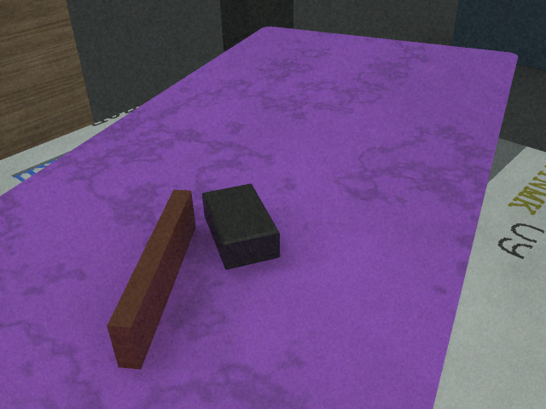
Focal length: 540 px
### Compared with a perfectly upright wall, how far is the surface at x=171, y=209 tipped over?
90°

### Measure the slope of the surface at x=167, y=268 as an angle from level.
90°

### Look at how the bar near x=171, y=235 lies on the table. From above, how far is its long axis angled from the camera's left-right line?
84°

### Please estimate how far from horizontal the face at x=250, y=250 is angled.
90°

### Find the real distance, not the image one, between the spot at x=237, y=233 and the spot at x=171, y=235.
1.2 inches

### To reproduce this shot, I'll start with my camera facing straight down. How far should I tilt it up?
56°

